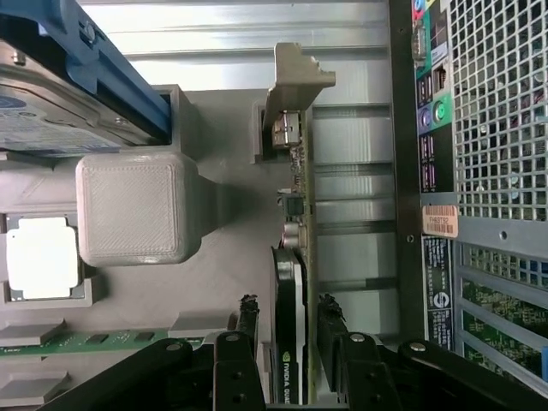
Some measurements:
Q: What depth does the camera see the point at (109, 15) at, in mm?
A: 226 millimetres
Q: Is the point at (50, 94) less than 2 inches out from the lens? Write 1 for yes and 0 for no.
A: 0
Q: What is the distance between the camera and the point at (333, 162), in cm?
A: 23.1 centimetres
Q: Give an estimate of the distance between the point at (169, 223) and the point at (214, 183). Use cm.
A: 13.4 centimetres
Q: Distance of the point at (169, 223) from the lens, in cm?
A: 8.3 centimetres
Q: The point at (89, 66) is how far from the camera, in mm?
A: 100 millimetres
